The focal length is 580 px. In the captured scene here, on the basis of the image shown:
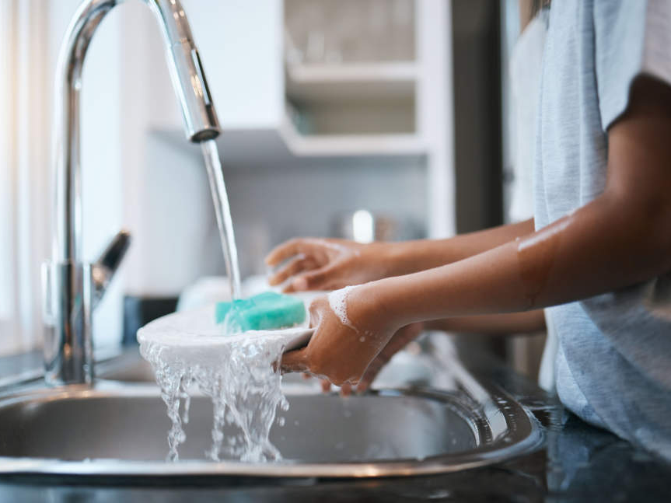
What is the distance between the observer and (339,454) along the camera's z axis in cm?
67

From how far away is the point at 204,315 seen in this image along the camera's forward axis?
1.89 feet

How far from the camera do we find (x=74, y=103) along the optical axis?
65cm

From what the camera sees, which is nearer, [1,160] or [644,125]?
[644,125]

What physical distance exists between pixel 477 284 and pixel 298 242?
13.2 inches

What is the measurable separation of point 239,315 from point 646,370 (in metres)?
0.31

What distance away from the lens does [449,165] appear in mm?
1593

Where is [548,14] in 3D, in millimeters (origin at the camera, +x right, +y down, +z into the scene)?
(220, -245, 602)

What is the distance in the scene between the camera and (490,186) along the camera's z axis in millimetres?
1840

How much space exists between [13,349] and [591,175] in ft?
3.24

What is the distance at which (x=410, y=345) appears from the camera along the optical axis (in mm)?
1076

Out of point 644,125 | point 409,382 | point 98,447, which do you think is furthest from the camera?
point 409,382

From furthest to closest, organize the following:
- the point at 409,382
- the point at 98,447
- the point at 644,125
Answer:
the point at 409,382
the point at 98,447
the point at 644,125

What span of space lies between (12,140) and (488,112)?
135 cm

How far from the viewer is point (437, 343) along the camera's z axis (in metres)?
1.07

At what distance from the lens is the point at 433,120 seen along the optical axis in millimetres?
1601

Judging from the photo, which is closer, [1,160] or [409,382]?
[409,382]

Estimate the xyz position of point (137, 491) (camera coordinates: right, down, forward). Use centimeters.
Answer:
(-11, 14, 33)

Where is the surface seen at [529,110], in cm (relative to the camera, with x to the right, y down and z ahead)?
(27, -19, 80)

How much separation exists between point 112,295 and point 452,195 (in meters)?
0.92

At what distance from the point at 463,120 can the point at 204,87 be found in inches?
57.9

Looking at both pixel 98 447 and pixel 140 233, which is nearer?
pixel 98 447

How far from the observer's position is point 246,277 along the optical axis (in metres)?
1.77
